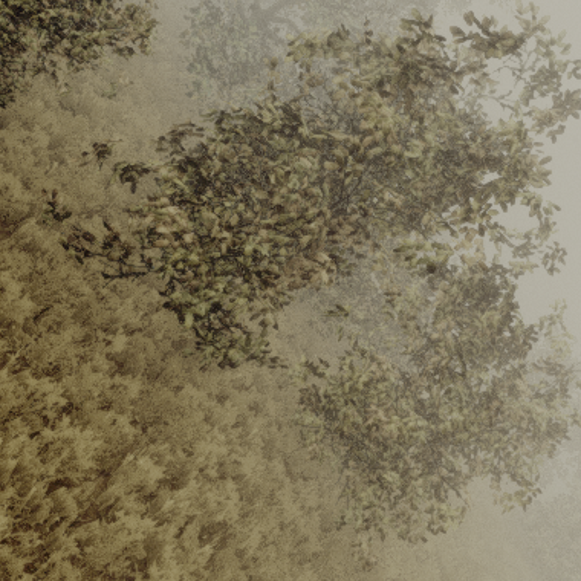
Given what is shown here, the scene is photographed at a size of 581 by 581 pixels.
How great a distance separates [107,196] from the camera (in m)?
10.2

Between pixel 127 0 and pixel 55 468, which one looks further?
pixel 127 0

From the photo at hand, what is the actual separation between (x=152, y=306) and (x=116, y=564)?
4.14 m

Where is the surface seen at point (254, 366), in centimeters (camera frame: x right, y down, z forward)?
(-64, 145, 1047)

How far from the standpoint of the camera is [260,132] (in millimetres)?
7398

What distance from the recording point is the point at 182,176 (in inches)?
260

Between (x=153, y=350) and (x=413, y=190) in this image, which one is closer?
(x=413, y=190)

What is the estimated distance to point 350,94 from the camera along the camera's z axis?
544 cm

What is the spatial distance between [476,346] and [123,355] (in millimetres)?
5821

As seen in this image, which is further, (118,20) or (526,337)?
(526,337)

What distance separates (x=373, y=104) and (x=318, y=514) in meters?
7.39

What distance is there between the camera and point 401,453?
29.2ft

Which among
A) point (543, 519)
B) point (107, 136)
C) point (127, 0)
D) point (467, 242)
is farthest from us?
point (543, 519)

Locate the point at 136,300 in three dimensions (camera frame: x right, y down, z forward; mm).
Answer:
(-2481, 80, 8732)

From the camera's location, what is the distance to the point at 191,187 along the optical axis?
6594 millimetres

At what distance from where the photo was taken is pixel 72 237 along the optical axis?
344 inches

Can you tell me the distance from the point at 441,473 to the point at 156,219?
20.3 feet

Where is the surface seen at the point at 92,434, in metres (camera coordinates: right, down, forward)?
(-2.10, 1.51, 6.04)

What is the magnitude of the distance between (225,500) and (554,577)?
54.3 feet

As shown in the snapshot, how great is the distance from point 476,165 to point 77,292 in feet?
18.2

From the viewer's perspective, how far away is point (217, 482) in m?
7.62

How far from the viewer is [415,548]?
11.6 meters

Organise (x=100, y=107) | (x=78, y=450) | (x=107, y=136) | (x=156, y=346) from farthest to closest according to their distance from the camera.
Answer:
(x=100, y=107) > (x=107, y=136) > (x=156, y=346) > (x=78, y=450)
